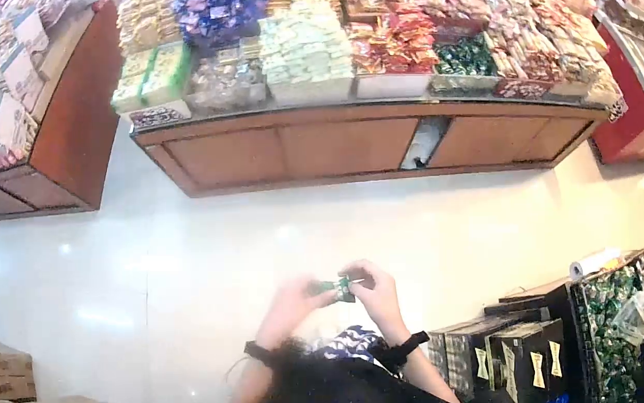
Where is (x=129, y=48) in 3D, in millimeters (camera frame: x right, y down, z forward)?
(-757, -608, 984)

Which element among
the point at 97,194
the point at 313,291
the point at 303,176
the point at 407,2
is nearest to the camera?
the point at 313,291

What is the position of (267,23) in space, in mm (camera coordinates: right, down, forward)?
(-182, -617, 965)

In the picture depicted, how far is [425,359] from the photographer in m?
0.439

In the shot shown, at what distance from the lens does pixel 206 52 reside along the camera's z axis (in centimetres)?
104.9

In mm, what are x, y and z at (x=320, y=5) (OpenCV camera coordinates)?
(4, -650, 911)

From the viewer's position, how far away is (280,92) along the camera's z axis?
104.7 centimetres

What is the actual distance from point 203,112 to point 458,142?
4.294 ft

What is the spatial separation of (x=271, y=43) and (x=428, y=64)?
55.0 centimetres

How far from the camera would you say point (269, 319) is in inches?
18.96

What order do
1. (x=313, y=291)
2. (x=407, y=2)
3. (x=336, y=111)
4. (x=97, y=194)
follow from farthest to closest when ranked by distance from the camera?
(x=97, y=194) → (x=336, y=111) → (x=407, y=2) → (x=313, y=291)

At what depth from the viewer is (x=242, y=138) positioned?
126.8 centimetres

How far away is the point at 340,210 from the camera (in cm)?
176.6

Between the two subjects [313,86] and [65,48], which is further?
[65,48]

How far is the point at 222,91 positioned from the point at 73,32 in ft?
4.681

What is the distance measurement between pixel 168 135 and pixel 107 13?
1403mm

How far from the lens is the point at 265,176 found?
1433 millimetres

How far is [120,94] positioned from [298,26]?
686 mm

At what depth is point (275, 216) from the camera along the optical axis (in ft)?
5.441

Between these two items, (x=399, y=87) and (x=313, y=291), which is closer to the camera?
(x=313, y=291)

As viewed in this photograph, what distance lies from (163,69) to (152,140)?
0.343 m

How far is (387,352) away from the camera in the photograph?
0.486 metres
